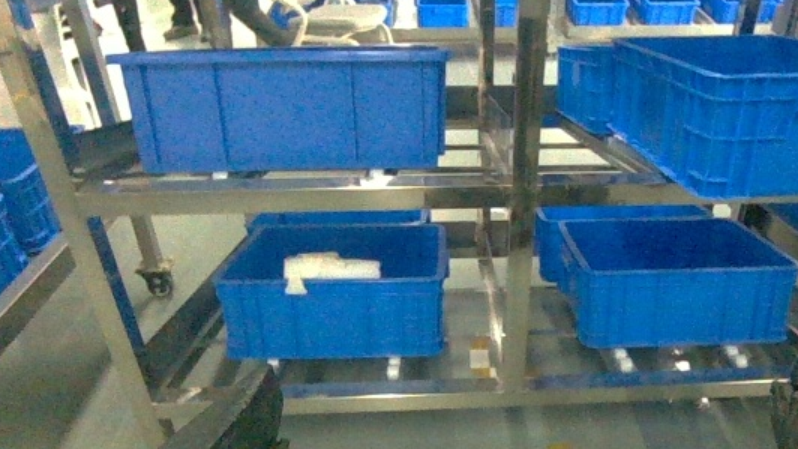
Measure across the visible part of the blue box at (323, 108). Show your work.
True size ≈ 45.0 cm
Endpoints: (132, 112), (442, 106)
Apparent size = sqrt((442 - 132)^2 + (112 - 106)^2) = 310 px
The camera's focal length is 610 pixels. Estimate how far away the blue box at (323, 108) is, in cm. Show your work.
Depth = focal length * true size / apparent size = 610 * 45.0 / 310 = 88.5 cm
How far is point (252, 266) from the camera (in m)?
1.275
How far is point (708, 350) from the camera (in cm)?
130.3
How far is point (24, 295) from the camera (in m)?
1.140
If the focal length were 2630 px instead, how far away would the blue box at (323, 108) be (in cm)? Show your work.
Depth = focal length * true size / apparent size = 2630 * 45.0 / 310 = 381.8 cm
